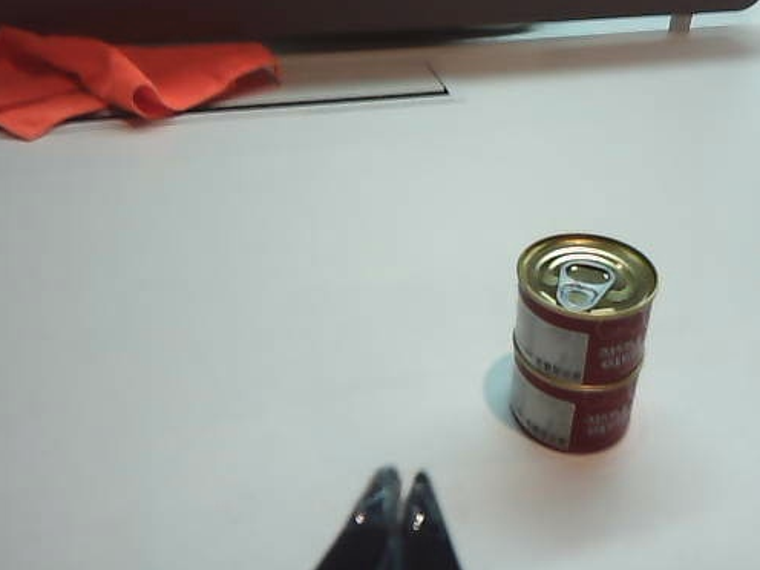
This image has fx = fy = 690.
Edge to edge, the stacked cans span 5 centimetres.
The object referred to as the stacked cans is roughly 9 centimetres long.
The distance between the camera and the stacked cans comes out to 25 centimetres.
